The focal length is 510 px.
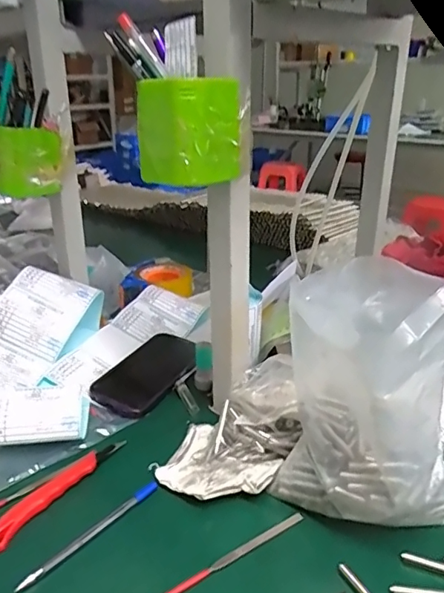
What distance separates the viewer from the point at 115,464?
0.515 metres

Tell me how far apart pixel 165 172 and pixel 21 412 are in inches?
11.69

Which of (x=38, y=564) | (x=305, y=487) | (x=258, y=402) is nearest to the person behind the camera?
(x=38, y=564)

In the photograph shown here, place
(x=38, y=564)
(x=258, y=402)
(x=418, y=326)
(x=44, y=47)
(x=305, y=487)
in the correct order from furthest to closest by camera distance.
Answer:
(x=44, y=47), (x=258, y=402), (x=305, y=487), (x=38, y=564), (x=418, y=326)

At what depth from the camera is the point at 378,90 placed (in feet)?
2.306

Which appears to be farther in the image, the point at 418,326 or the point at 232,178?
the point at 232,178

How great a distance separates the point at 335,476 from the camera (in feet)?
1.376

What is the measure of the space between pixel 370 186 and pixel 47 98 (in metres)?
0.455

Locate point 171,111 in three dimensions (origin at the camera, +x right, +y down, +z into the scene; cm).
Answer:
(-4.1, -14.8, 40.3)

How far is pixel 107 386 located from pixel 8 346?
137 millimetres

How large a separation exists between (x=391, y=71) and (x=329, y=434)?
0.500m

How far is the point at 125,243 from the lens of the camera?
5.155ft

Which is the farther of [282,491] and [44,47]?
[44,47]

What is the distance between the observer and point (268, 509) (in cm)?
46.6

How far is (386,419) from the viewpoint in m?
0.364

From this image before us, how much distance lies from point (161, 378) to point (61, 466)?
0.189 m

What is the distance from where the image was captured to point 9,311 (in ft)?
2.133

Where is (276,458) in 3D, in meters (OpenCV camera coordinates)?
(0.055, 0.162, 0.511)

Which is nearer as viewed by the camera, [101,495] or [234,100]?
[234,100]

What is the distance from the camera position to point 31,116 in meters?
0.611

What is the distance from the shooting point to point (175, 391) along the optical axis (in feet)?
2.082

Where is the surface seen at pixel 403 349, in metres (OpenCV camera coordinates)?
(0.122, 0.036, 0.344)

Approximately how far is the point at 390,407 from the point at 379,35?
0.508m
